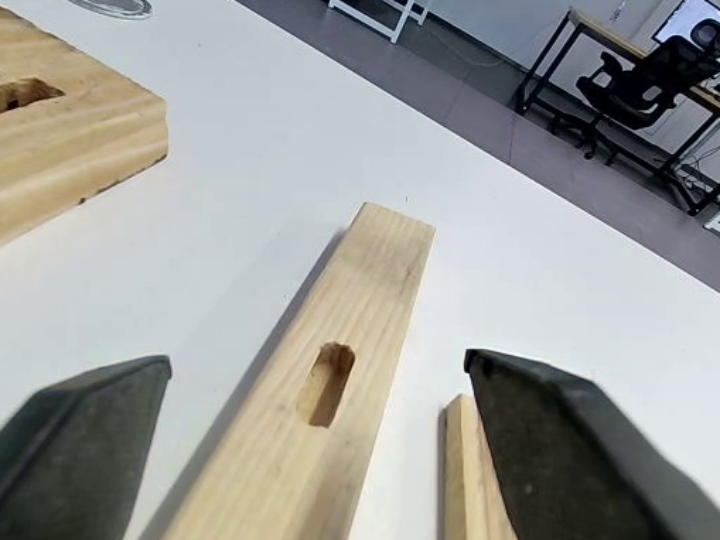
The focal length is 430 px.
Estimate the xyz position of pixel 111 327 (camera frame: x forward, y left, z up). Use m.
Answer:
(0.141, 0.085, -0.019)

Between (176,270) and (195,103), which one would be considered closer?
(176,270)

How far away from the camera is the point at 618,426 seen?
0.062m

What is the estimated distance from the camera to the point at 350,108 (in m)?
0.348

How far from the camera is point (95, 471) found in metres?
0.064

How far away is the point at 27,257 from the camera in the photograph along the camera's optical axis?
14.6cm

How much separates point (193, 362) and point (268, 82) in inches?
9.52

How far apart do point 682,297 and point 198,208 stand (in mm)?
371

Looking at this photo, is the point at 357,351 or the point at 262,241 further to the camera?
the point at 262,241

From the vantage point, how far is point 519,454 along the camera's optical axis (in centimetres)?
7.5

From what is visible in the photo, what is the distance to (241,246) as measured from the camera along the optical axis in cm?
19.6

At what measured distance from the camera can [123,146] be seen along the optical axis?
7.50 inches

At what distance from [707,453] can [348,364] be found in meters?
0.225

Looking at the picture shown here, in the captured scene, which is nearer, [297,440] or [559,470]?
[559,470]

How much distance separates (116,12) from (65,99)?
168 millimetres

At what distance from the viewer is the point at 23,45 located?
193 mm

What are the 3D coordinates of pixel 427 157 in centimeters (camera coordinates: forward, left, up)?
(34.6, -5.2, 8.6)

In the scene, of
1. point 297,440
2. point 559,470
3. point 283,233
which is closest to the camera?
point 559,470

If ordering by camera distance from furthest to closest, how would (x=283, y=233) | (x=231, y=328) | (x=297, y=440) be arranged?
(x=283, y=233) → (x=231, y=328) → (x=297, y=440)

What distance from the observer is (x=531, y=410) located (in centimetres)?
7.4

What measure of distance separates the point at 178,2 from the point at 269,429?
373 mm

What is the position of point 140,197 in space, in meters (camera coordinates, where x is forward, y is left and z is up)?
(0.191, 0.098, 0.032)

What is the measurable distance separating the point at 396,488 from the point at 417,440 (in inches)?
0.90
